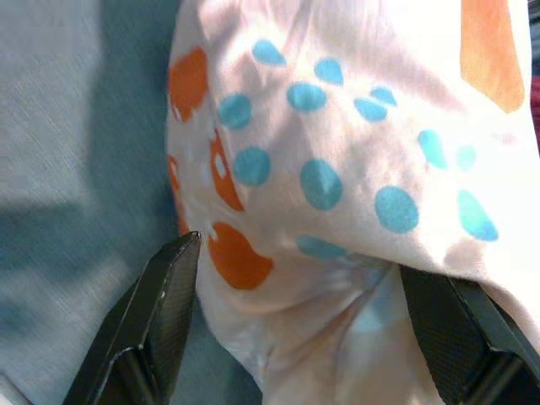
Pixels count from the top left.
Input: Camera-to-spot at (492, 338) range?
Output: 6.9 cm
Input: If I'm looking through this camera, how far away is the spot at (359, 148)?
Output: 8.2 cm
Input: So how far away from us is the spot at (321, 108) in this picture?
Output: 8.8 cm
